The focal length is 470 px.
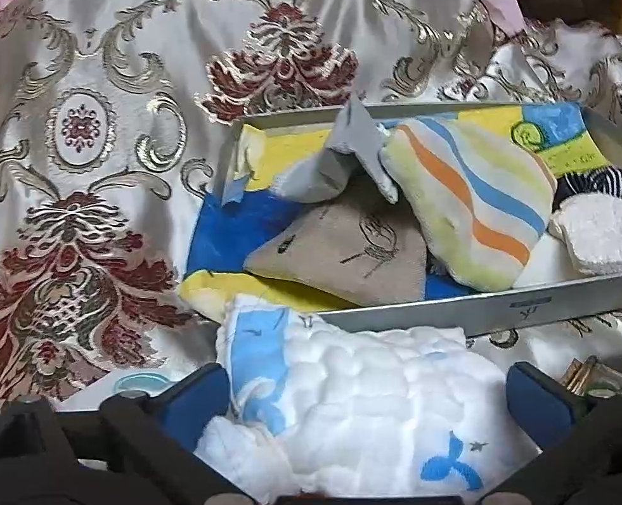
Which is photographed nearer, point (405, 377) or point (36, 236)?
point (405, 377)

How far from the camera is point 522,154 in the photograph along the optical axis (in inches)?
11.15

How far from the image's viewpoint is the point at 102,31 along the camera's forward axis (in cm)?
40.1

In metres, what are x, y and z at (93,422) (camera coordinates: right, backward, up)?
(-0.047, -0.088, -0.035)

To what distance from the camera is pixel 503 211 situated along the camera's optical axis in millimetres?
269

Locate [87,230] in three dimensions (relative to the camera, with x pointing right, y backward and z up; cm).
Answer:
(-14.9, -28.9, 1.5)

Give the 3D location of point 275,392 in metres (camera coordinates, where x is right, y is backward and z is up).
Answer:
(-0.011, -0.138, -0.042)

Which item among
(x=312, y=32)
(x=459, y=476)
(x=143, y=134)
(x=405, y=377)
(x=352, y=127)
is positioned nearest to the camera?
(x=459, y=476)

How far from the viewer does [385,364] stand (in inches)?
5.57

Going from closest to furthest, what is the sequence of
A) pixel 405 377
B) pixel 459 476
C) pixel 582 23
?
pixel 459 476, pixel 405 377, pixel 582 23

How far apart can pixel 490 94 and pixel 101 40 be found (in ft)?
1.319

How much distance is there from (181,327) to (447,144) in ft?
0.629

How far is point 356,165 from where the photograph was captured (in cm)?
25.7

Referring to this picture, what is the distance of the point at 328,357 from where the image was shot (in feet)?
0.478

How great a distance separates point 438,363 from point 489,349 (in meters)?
0.105

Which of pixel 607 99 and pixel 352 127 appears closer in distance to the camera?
pixel 352 127

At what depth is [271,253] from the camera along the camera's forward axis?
0.911 feet

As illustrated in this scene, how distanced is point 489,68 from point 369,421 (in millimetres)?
470

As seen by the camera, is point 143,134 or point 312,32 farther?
point 312,32

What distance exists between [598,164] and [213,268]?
1.145 feet

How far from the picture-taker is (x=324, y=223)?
27.5cm

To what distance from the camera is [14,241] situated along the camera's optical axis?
281 millimetres

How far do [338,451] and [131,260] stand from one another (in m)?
0.206
